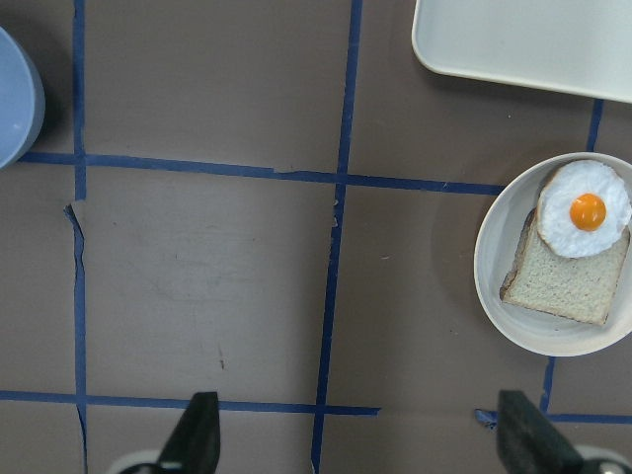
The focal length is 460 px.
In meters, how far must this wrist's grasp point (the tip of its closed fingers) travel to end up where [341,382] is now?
0.33

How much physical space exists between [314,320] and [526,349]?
0.21 metres

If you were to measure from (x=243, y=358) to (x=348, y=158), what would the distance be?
0.736 ft

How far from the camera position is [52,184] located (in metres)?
0.42

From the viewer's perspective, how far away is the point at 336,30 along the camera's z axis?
1.351 feet

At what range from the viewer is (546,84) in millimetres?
427

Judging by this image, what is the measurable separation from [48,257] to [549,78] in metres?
0.50

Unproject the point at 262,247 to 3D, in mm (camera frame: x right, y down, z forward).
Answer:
(-55, 8, 442)

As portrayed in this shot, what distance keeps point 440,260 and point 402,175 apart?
0.09 metres

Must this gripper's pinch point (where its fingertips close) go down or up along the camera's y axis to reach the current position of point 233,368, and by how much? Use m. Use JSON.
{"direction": "down", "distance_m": 0.074}

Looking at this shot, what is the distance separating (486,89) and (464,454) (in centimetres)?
38.1

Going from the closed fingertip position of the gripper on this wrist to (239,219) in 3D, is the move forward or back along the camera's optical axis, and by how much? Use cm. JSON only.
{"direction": "forward", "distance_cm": 27.6}

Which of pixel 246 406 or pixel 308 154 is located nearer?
pixel 308 154

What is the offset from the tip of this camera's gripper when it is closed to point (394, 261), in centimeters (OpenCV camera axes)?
(6.3, -3.5, 29.3)

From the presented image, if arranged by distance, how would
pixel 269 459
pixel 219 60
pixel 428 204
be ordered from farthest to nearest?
1. pixel 269 459
2. pixel 428 204
3. pixel 219 60

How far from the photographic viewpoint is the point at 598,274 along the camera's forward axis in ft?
1.48

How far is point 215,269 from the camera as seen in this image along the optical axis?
443 mm

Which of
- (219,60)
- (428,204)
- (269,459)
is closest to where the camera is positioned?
(219,60)

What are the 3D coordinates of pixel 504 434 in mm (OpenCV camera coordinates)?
(57, 60, 141)

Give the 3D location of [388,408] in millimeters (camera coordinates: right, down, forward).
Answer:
(73, 178, 481)

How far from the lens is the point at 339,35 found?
413 millimetres

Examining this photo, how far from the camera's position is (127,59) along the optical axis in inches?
15.93

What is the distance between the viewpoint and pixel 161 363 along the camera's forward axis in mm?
456

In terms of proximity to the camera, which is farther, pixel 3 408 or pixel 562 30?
pixel 3 408

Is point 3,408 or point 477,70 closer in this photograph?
point 477,70

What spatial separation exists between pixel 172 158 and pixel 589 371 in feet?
1.58

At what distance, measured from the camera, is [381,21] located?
0.41m
